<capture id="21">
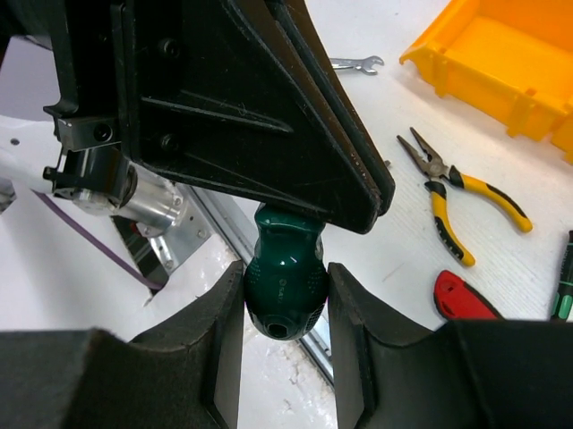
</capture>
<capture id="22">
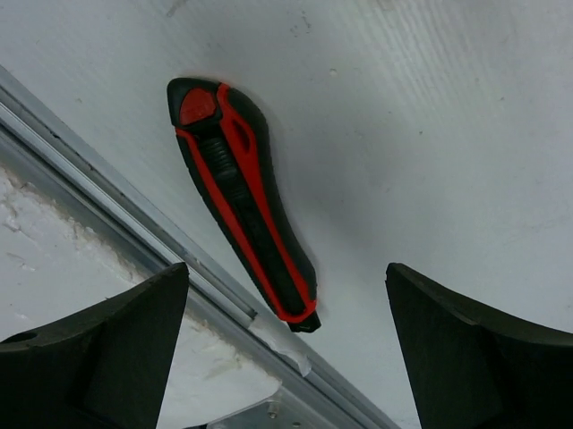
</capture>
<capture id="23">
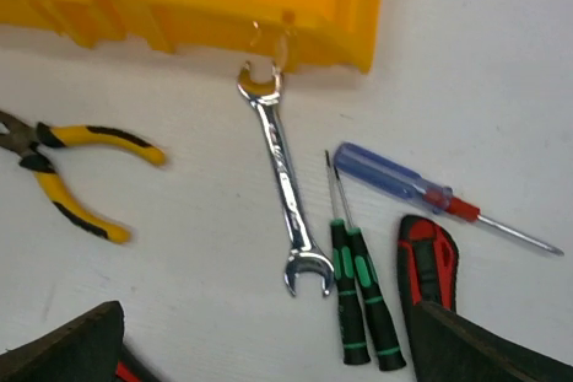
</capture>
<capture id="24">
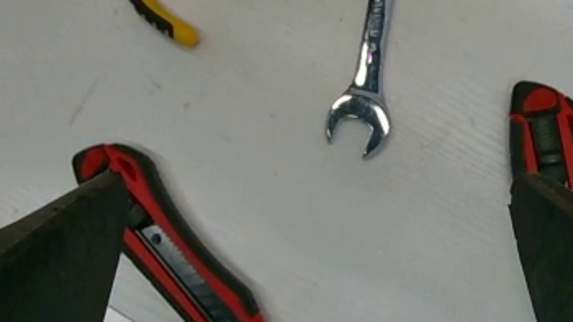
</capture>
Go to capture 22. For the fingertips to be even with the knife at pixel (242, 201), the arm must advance 3.4 cm.
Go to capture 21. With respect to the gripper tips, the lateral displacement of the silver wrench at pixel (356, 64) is 8.9 cm to the right.
